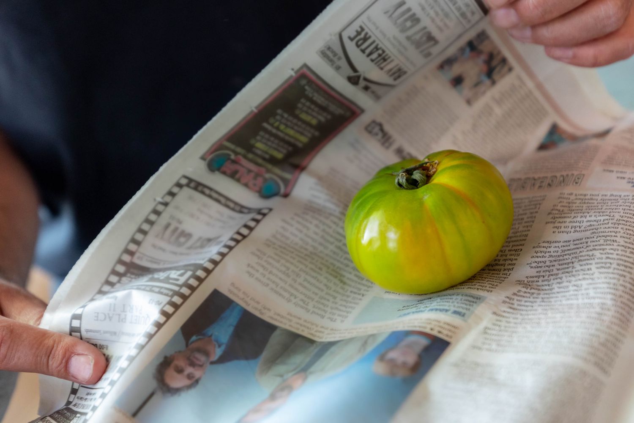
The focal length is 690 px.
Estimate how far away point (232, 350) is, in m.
0.328
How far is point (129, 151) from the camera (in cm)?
43.8
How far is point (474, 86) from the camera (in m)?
0.455
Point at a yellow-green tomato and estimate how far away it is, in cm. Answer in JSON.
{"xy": [429, 222], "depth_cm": 31.9}
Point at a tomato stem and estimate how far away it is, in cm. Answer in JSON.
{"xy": [416, 175], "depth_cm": 34.3}
